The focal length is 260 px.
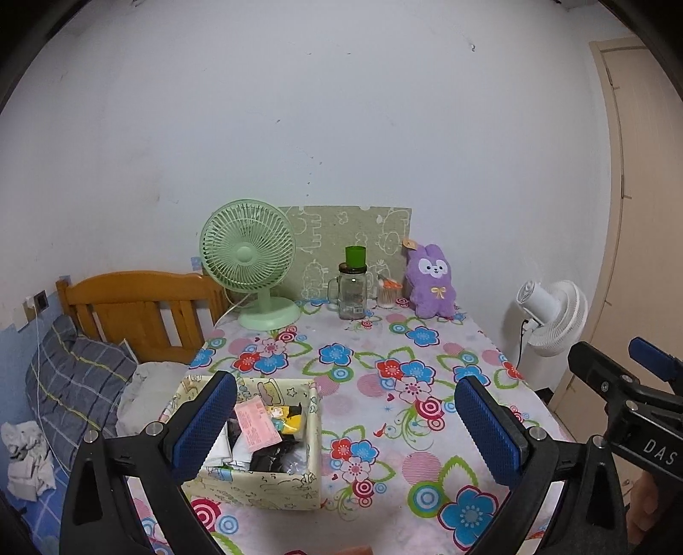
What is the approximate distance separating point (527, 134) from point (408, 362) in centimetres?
88.1

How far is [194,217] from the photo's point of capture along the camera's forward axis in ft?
2.22

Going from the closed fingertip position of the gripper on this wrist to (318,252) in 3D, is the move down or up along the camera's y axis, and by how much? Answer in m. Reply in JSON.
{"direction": "up", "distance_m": 0.170}

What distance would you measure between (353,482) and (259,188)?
718mm

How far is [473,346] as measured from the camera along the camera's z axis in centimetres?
56.6

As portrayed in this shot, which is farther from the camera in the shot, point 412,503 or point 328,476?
point 328,476

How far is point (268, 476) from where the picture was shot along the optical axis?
0.20 metres

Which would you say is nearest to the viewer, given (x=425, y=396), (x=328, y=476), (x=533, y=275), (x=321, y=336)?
(x=328, y=476)

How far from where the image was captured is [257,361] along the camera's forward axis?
52.3 centimetres

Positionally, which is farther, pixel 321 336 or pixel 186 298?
pixel 186 298

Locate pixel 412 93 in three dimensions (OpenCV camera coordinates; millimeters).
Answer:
(200, -598, 574)

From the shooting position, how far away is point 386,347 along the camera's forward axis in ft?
1.89

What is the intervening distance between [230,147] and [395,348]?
695mm

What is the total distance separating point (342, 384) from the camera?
0.47 meters

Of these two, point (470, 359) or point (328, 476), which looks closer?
point (328, 476)

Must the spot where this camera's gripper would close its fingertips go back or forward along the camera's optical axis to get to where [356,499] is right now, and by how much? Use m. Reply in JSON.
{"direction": "forward", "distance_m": 0.128}

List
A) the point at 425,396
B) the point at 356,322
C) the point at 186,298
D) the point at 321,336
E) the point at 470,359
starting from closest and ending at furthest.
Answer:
the point at 425,396
the point at 470,359
the point at 321,336
the point at 356,322
the point at 186,298

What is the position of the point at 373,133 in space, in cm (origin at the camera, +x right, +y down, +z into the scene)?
(8.3, -46.0, 62.9)

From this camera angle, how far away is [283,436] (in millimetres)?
271

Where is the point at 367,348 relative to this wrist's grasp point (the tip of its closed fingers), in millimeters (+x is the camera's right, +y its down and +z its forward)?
(52, 75, 441)

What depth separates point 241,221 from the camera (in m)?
0.49

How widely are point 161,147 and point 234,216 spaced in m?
0.47

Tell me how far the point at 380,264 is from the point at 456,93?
0.62 m

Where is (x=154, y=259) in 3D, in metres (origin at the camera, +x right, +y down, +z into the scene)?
(-0.639, -0.130, 0.710)

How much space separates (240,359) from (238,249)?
23.2 centimetres

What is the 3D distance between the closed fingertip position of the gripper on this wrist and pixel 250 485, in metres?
0.19

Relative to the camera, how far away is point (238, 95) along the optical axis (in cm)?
54.0
